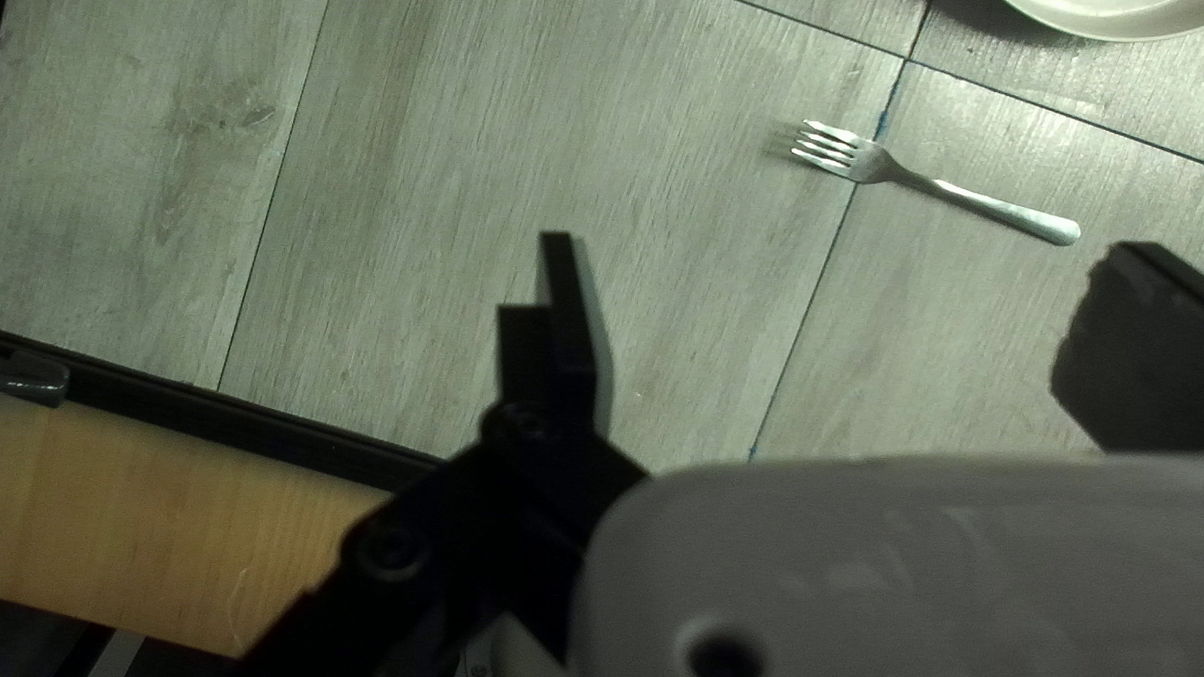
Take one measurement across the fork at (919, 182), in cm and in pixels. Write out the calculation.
Real span ≈ 17.3 cm
Edges: (800, 137), (1075, 241)
Span in the image = √((1075 - 800)² + (241 - 137)²) = 294 px
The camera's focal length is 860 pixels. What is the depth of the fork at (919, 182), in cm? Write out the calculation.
Depth = focal length × real span / span in the image = 860 × 17.3 / 294 = 50.6 cm
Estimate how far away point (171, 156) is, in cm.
46.0
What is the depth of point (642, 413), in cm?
49.6
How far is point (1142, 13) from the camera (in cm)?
46.7
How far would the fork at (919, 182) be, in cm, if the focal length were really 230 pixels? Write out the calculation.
Depth = focal length × real span / span in the image = 230 × 17.3 / 294 = 13.5 cm
